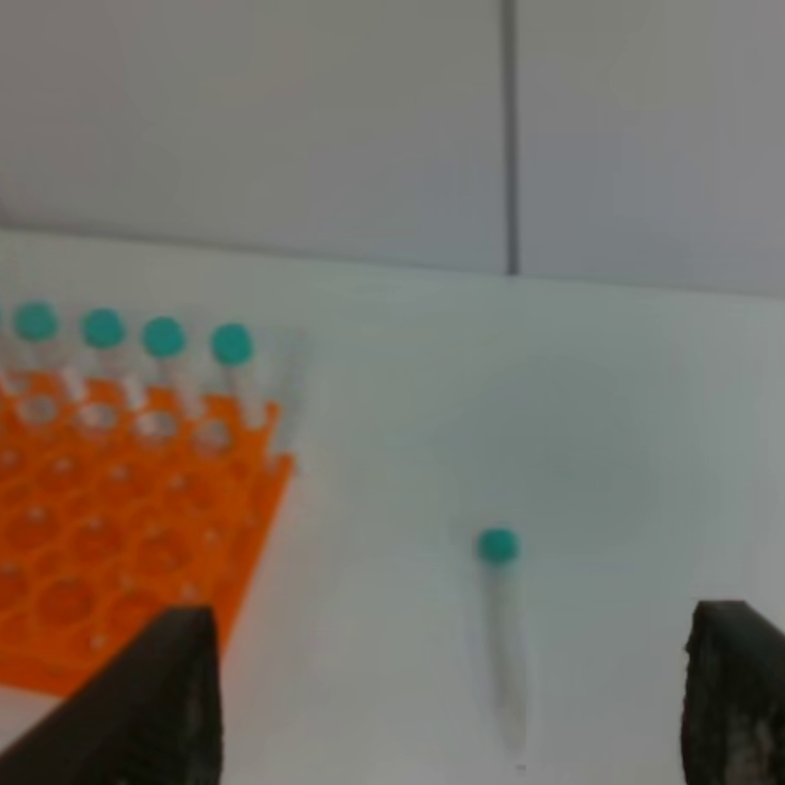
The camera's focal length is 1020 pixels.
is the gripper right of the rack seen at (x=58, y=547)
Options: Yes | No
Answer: Yes
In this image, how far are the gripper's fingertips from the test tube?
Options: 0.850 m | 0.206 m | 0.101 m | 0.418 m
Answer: 0.418 m
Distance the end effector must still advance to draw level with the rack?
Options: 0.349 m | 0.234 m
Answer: 0.349 m
